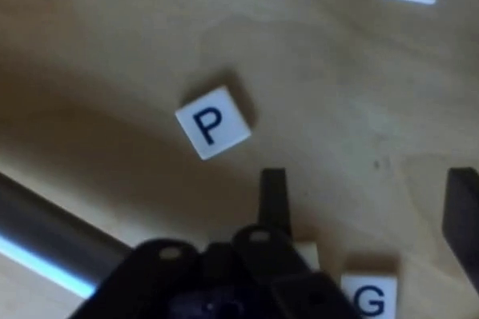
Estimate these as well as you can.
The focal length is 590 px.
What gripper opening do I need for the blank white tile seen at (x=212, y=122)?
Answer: 0.7 inches
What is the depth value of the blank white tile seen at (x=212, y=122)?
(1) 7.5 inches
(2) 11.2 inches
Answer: (1) 7.5 inches
